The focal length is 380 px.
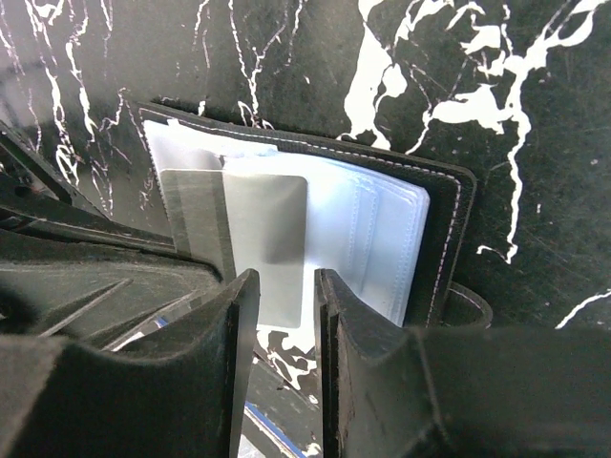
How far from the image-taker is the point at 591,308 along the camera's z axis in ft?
0.347

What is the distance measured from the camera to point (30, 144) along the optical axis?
301 mm

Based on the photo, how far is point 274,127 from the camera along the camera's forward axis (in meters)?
0.143

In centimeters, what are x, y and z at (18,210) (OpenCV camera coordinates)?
(-10.8, -0.8, 13.9)

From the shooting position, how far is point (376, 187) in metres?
0.120

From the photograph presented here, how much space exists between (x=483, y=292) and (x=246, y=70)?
0.375ft

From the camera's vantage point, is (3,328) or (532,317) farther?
(3,328)

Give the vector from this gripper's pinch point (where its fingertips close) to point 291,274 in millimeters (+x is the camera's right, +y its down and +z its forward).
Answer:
(2, 1, 11)

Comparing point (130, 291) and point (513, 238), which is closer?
point (513, 238)

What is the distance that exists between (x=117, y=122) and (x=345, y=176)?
0.490 ft

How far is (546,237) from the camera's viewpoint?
0.342 ft

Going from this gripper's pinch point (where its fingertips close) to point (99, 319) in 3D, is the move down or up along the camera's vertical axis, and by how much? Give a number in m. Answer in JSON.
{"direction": "down", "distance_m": 0.021}

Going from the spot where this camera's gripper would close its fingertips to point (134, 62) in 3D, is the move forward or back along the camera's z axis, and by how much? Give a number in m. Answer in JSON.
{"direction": "forward", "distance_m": 0.025}

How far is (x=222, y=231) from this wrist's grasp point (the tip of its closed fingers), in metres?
0.032

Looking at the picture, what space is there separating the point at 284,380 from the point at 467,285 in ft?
0.496

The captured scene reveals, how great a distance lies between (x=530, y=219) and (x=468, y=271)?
0.088ft

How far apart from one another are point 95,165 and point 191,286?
0.140 meters

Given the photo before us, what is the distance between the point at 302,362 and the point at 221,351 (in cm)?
14.4

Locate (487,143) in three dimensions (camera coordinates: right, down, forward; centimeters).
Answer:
(4.9, -2.4, 10.2)

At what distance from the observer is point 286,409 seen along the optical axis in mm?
256

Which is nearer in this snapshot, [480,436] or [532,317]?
[480,436]

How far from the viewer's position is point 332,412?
0.083 m

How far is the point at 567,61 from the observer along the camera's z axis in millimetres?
84

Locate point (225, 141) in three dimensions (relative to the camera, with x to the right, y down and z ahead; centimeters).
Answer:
(-3.2, -3.6, 14.9)

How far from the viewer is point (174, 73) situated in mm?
162

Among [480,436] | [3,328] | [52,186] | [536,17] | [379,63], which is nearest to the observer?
[480,436]

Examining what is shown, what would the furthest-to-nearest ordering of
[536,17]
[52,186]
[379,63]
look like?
[52,186] > [379,63] > [536,17]
